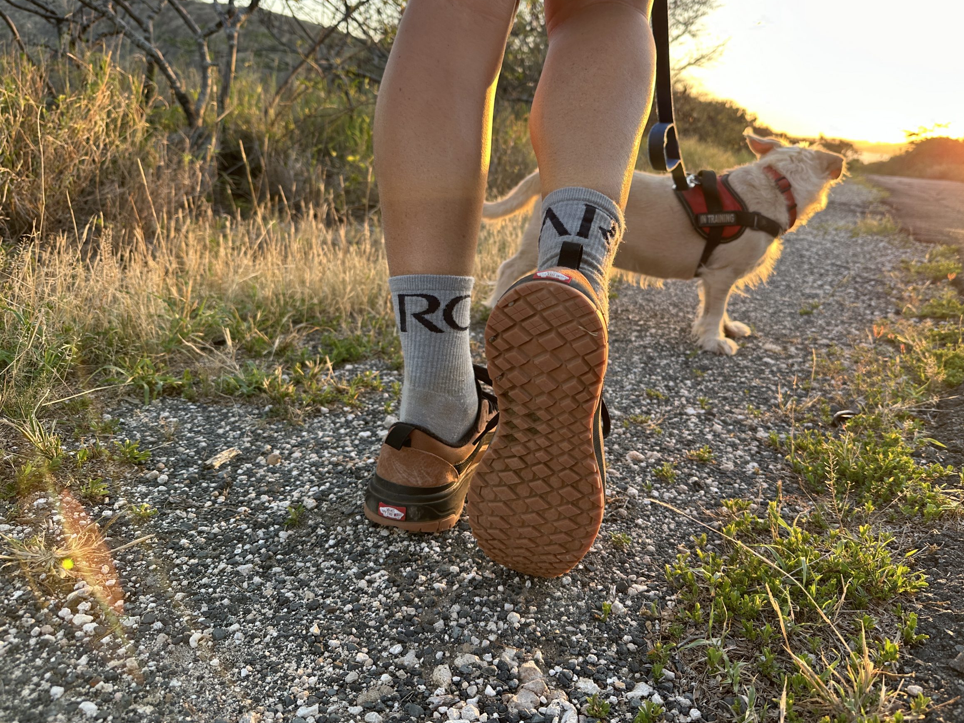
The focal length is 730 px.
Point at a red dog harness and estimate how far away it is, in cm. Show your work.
Position in the image: (729, 210)
Edge pixels: (688, 213), (795, 204)
Apparent size = sqrt((795 - 688)**2 + (213 - 204)**2) = 107 px
True size ~ 20.5 cm
Distance from the camera = focal length * true size / apparent size = 730 * 20.5 / 107 = 139.9 cm
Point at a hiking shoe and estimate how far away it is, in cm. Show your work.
Position in the image: (544, 426)
Edge pixels: (535, 575), (554, 268)
Apparent size = sqrt((554 - 535)**2 + (575 - 268)**2) = 308 px
True size ~ 23.7 cm
Distance from the camera = focal length * true size / apparent size = 730 * 23.7 / 308 = 56.2 cm
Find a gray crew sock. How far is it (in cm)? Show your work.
Position in the image: (436, 354)
Edge pixels: (427, 275), (447, 441)
Apparent size = sqrt((447 - 427)**2 + (441 - 275)**2) = 167 px
True size ~ 14.8 cm
Distance from the camera = focal length * true size / apparent size = 730 * 14.8 / 167 = 64.7 cm
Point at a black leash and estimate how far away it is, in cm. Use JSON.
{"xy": [665, 94], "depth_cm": 83.0}
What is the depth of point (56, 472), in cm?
71.6
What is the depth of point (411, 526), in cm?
67.2
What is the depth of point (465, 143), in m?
0.607
